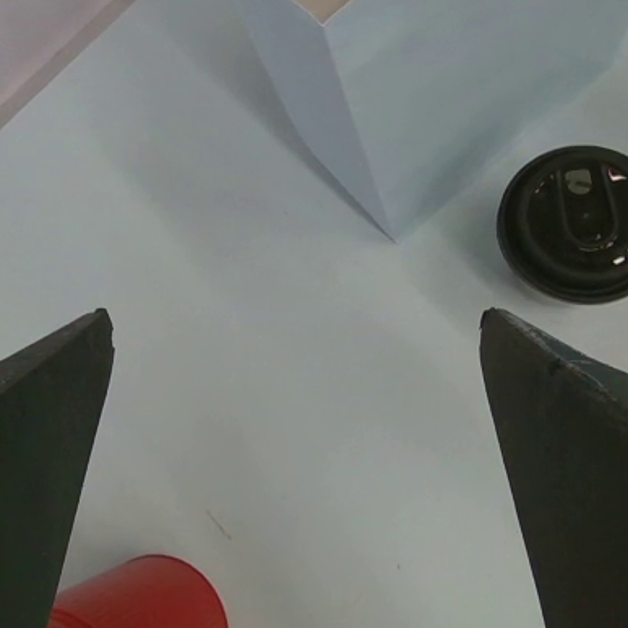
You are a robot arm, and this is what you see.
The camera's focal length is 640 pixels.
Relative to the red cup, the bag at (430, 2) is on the right in the image.
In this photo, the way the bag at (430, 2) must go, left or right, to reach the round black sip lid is right.
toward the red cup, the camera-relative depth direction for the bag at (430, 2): farther
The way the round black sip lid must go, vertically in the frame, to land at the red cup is down.
